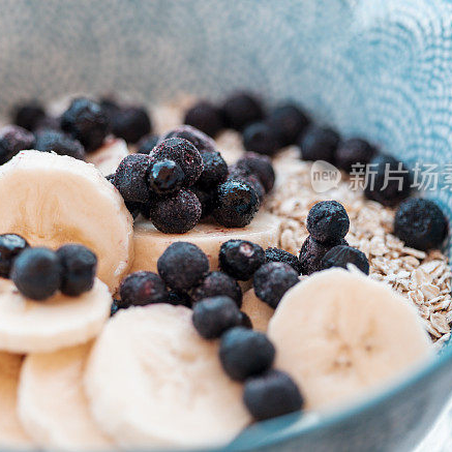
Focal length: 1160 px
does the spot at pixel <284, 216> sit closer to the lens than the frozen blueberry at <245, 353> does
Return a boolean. False
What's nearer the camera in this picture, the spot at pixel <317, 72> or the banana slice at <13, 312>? banana slice at <13, 312>
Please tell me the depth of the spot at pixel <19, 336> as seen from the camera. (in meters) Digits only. 0.213
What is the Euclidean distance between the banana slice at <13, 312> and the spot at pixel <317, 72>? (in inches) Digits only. 5.3
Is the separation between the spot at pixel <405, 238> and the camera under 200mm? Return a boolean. False
